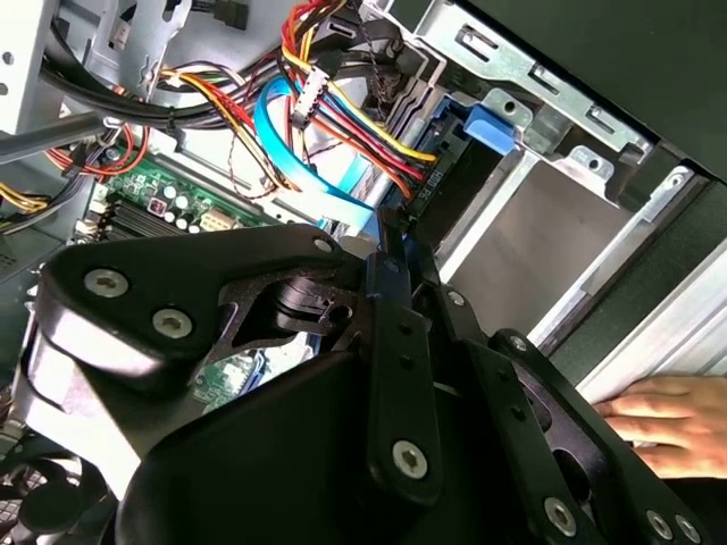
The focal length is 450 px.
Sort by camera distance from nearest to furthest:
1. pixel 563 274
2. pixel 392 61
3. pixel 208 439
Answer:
pixel 208 439
pixel 563 274
pixel 392 61

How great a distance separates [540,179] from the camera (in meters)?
0.268

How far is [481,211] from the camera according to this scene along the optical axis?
16.3 centimetres

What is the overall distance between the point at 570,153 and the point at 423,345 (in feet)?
0.319

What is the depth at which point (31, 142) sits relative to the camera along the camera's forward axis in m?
0.208

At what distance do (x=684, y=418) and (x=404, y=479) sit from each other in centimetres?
39.5

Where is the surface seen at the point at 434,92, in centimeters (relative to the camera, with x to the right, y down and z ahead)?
(2.7, -6.7, 16.9)

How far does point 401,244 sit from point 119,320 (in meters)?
0.086

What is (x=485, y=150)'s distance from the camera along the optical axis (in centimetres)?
15.4

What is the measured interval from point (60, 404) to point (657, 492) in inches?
4.30

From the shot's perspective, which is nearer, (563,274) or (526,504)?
(526,504)

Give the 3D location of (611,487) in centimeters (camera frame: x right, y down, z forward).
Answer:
(4.8, 4.2, 8.5)

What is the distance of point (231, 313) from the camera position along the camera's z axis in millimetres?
96

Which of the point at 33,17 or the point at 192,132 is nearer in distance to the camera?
the point at 33,17

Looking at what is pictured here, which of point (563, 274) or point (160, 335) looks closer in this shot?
point (160, 335)

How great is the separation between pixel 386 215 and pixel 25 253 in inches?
10.97

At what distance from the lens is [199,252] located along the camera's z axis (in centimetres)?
9.0

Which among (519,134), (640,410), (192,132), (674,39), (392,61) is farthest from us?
(640,410)

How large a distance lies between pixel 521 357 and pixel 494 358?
18 millimetres

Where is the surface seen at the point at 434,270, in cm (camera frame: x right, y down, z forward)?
(2.2, 0.0, 13.7)

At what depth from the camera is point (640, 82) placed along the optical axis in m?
0.126

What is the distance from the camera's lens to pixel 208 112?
0.807ft

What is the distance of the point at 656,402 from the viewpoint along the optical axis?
36.1 cm
